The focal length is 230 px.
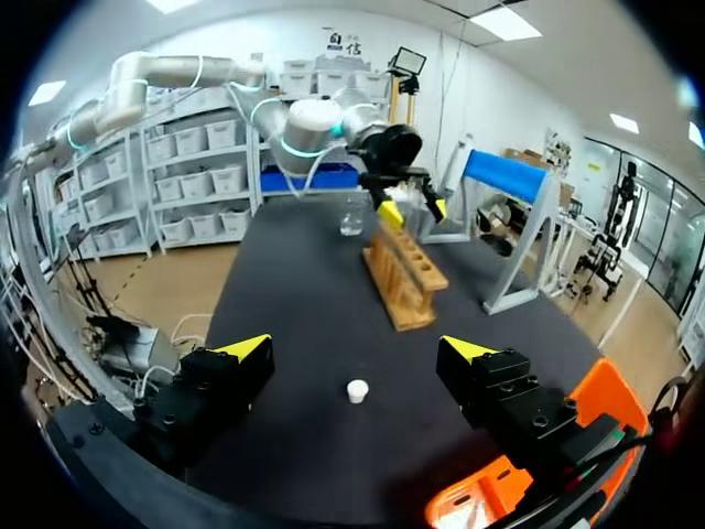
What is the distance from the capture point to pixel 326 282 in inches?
17.37

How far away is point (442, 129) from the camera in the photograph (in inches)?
95.65

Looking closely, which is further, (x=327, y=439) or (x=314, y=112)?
(x=314, y=112)

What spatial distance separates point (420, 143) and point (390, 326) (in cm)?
29.6

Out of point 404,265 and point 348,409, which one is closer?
point 348,409

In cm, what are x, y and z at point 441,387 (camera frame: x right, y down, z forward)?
(10.8, 16.7, 25.0)

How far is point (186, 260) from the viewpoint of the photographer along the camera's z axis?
1.804 metres

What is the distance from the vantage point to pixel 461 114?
235.6 centimetres

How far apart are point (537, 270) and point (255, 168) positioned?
201.0 centimetres

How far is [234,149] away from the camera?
1.622 m

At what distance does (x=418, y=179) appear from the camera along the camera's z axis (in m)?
0.391

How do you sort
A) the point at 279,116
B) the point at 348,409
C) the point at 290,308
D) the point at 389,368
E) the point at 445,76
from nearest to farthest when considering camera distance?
the point at 348,409 → the point at 389,368 → the point at 290,308 → the point at 279,116 → the point at 445,76

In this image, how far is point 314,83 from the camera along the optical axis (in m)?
1.599

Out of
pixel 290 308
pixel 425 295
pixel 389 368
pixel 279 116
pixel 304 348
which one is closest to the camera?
pixel 389 368

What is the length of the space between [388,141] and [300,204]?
1.937 feet

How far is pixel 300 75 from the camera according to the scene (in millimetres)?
1495

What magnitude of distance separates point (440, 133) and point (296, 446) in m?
3.021

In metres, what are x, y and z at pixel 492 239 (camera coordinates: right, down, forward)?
(1.114, -0.143, 1.675)

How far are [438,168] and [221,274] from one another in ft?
8.847

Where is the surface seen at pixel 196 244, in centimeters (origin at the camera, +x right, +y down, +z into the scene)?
(-172.4, -14.0, 207.1)

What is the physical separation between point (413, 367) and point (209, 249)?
2.324m

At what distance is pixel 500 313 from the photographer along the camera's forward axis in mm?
369

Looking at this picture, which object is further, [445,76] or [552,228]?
[445,76]
